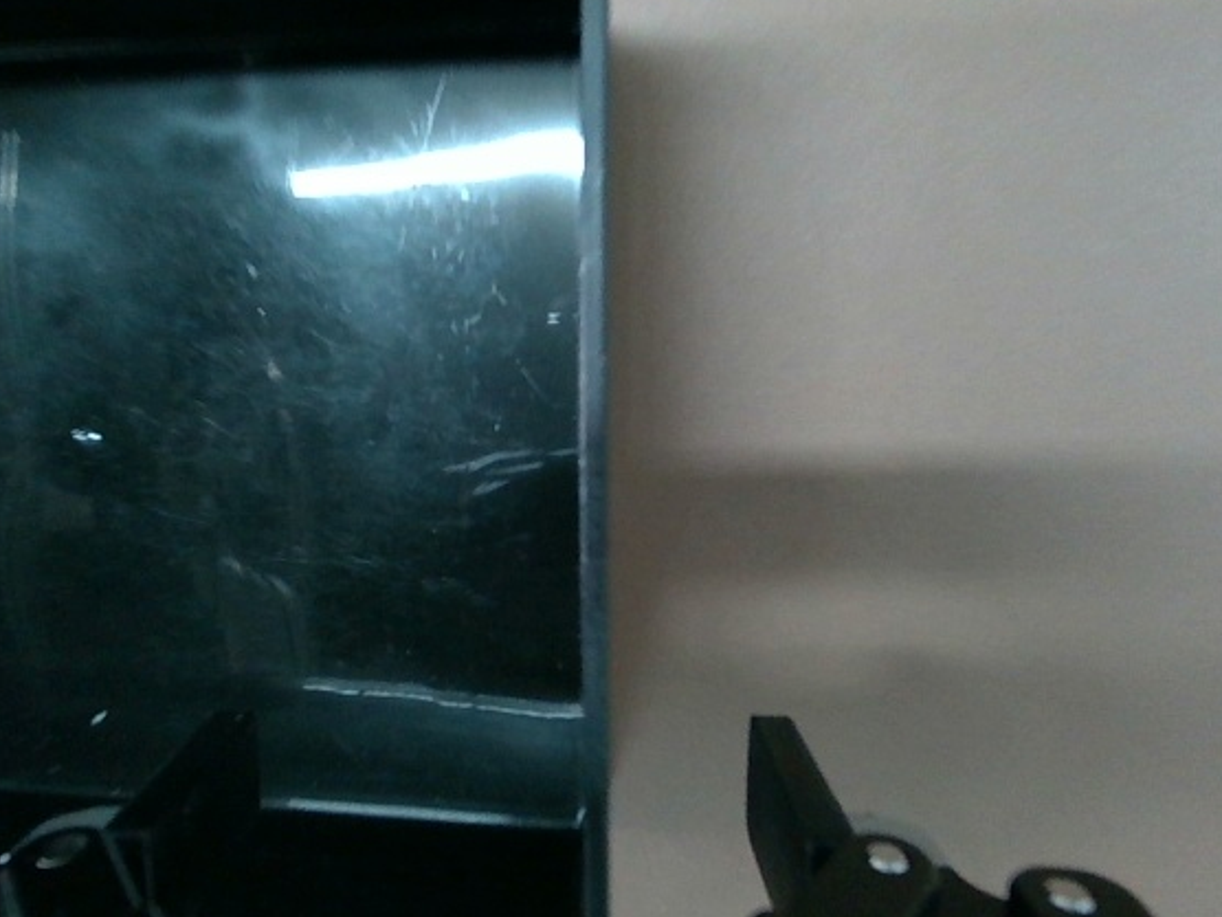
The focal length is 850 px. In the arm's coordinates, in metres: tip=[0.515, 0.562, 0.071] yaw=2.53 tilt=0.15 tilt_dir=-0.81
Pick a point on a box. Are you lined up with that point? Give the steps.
Box: pixel (234, 418)
Going straight down, the gripper lands at: (567, 617)
Offset right in the picture ≈ -0.096 m
Offset up in the picture ≈ 0.056 m
Picture right, in the arm's axes = (cos(yaw), sin(yaw)) = (cos(2.53), sin(2.53)) = (-0.819, 0.574)
Picture up, in the arm's axes = (-sin(yaw), cos(yaw)) = (-0.574, -0.819)
Move = offset right * picture right + offset up * picture up = -0.096 * (-0.819, 0.574) + 0.056 * (-0.574, -0.819) = (0.046, -0.101) m
Target = tip + move = (0.515, 0.562) + (0.046, -0.101) = (0.561, 0.461) m
Length of the move = sqrt(0.046^2 + (-0.101)^2) = 0.111 m
Lined up (within 0.02 m)? 0.111 >= 0.02, so no
